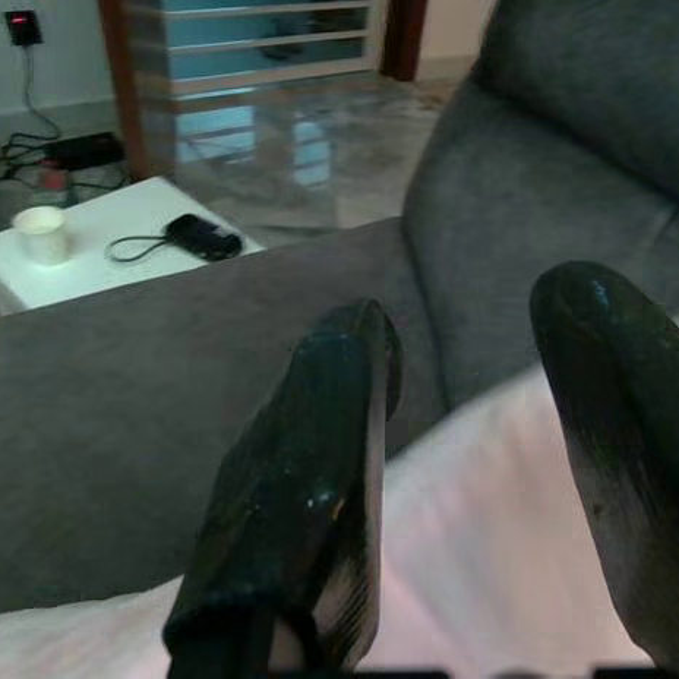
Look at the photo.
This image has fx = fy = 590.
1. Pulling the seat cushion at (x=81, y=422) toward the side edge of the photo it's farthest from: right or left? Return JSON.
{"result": "right"}
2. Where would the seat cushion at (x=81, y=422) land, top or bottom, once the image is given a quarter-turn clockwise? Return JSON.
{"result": "top"}
